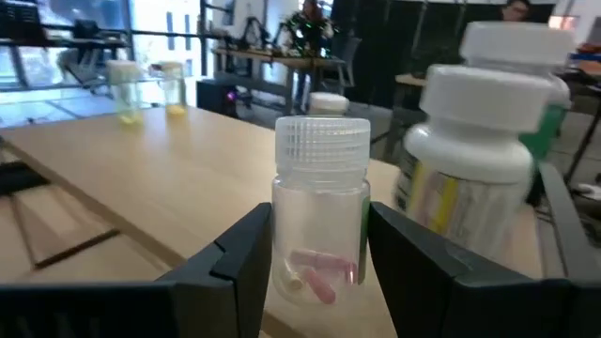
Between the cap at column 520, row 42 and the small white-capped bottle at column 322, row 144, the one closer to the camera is the small white-capped bottle.
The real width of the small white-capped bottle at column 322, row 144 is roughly 0.030 metres.
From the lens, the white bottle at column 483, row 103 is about 0.108 metres away.
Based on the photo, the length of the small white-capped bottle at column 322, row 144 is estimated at 0.060 metres.
